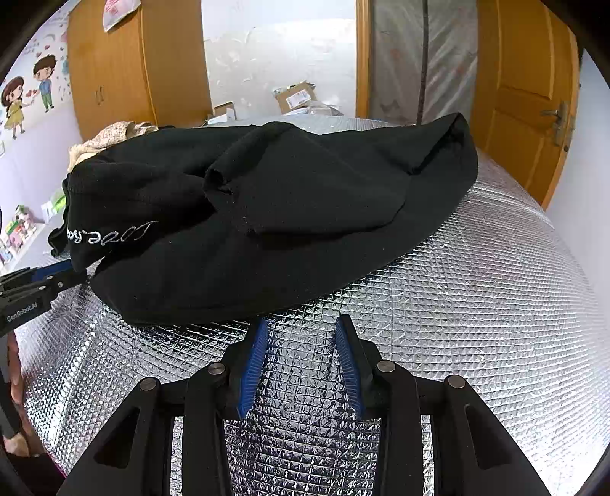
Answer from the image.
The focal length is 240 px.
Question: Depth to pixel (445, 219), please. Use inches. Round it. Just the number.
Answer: 8

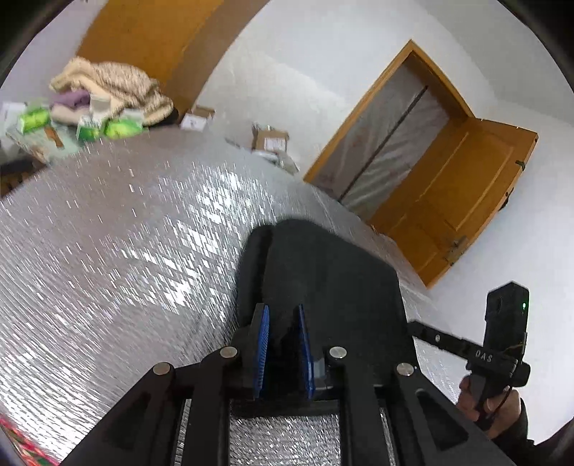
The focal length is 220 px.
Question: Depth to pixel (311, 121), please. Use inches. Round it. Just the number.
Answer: 54

